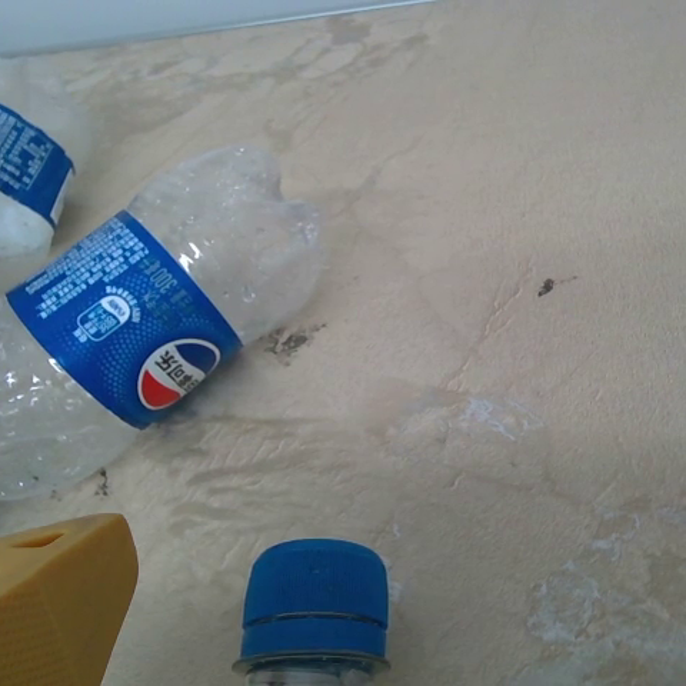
what's the real distance the Pepsi-labelled bottle at (129, 336) to the blue cap at (315, 600)
Use meters.
Answer: 0.091 m
Does a 0.01 m opening suffice to grasp the blue cap across its width?
Answer: nope
Say which is more distant from the camera: the blue cap or the Pepsi-labelled bottle.
Answer: the Pepsi-labelled bottle
